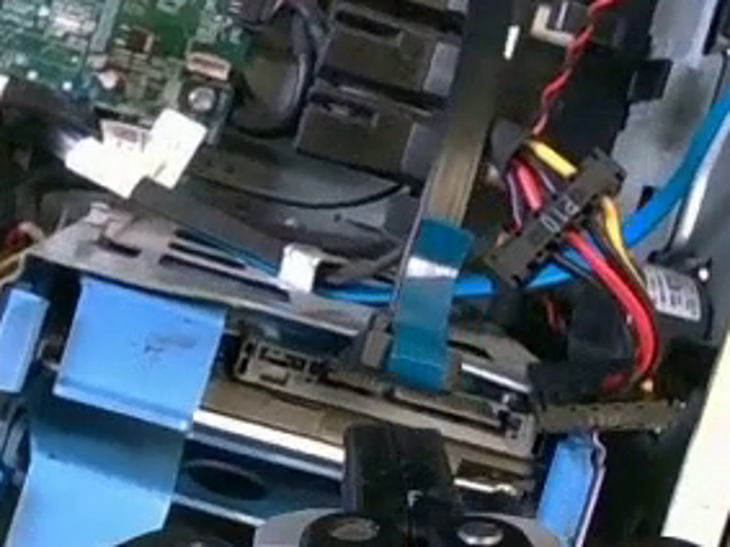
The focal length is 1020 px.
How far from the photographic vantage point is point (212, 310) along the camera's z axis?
0.619 ft

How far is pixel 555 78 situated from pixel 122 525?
5.05 inches

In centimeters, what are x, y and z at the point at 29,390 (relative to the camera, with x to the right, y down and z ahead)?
(-6.8, 2.4, 20.6)

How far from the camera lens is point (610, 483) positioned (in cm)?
20.7

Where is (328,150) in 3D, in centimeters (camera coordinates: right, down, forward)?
(-0.9, -3.0, 24.6)

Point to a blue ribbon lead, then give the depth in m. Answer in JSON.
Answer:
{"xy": [424, 298], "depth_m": 0.149}

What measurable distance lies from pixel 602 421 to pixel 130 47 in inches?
7.70

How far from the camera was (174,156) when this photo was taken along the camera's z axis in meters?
0.256

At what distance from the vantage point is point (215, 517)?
0.704ft

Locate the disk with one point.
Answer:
(238, 437)

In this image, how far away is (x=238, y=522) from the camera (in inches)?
8.49

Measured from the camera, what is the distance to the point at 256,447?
0.701 feet

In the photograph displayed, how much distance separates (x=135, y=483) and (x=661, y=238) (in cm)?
11.8

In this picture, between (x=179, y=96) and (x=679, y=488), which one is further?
(x=179, y=96)

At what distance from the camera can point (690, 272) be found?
0.704ft

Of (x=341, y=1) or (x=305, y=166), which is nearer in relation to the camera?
(x=341, y=1)

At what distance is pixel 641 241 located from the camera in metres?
0.220

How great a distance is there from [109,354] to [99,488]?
25 mm

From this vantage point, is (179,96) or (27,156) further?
(179,96)
